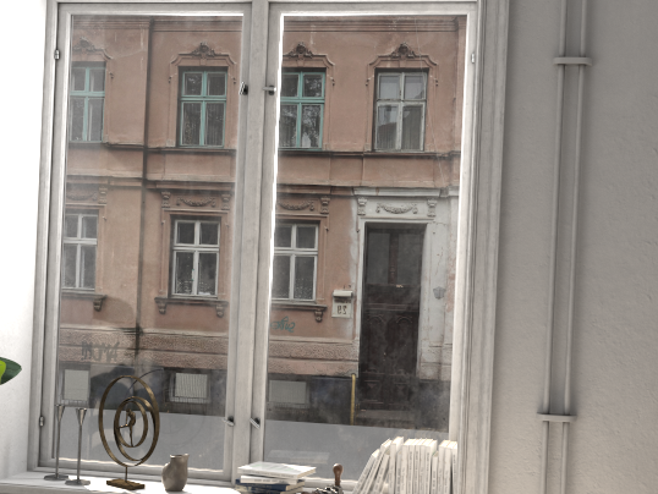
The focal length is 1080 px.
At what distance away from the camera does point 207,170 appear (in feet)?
14.3

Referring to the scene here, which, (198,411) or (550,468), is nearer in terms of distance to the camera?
(550,468)

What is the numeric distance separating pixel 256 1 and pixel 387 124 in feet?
2.31

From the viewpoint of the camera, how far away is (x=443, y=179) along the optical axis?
4.13 meters

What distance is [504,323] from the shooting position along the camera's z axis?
3.56m

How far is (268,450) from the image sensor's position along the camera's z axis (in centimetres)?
425

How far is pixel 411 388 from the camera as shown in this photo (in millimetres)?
4133

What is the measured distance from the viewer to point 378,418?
164 inches

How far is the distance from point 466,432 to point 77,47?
88.5 inches

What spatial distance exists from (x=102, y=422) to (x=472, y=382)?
61.7 inches

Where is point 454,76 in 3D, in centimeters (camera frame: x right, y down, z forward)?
(48, -65, 414)

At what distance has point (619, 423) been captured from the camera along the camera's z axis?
11.4ft

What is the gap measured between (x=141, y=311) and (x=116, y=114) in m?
0.80

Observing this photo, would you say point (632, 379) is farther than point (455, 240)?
No

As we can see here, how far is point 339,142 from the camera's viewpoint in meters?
4.23

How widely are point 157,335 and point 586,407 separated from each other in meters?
1.77

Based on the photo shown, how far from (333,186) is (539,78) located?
1000mm

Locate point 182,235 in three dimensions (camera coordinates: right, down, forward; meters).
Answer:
(-0.58, -0.04, 4.36)

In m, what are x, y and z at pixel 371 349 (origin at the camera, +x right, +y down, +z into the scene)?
(0.16, 0.39, 4.17)

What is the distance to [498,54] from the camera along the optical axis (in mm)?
3573

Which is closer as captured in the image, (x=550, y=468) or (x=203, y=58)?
(x=550, y=468)
